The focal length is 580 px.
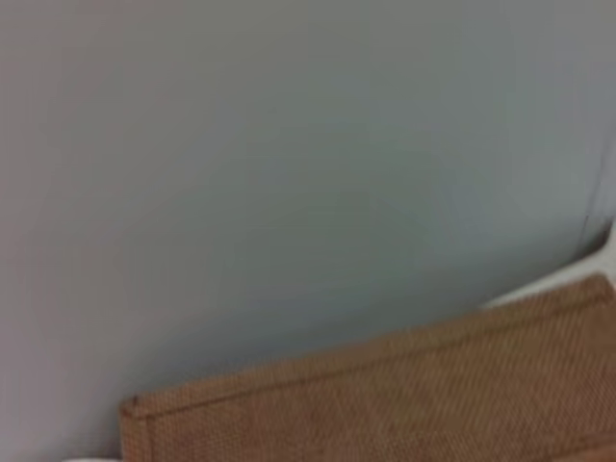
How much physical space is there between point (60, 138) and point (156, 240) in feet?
0.218

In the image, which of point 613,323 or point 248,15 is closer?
point 248,15

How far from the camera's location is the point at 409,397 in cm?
29.4

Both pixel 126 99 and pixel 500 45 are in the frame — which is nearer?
pixel 126 99

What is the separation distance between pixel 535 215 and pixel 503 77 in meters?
0.113

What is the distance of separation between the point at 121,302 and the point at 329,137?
0.130 m

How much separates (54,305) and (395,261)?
0.189 m

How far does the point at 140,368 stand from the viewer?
0.317m

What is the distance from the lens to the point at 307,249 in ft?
1.048

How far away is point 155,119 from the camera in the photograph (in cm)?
24.7

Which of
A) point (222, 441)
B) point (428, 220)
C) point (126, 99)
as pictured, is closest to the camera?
point (126, 99)

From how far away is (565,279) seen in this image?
0.383m

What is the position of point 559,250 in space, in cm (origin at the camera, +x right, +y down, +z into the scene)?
(18.5, 1.2, 42.4)

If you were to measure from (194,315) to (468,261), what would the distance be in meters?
0.182

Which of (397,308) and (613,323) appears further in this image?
(397,308)

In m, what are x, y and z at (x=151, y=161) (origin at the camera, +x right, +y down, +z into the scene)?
(-0.065, -0.032, 0.257)

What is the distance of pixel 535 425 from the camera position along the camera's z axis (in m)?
0.286

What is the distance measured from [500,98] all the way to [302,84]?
0.121 meters

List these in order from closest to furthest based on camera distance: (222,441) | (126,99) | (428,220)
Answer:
(126,99) < (222,441) < (428,220)

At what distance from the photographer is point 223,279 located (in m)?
0.308

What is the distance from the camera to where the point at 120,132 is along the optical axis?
24.4 centimetres

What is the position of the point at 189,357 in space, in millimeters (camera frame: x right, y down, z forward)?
(-63, 69, 327)

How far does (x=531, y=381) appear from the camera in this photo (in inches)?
11.64
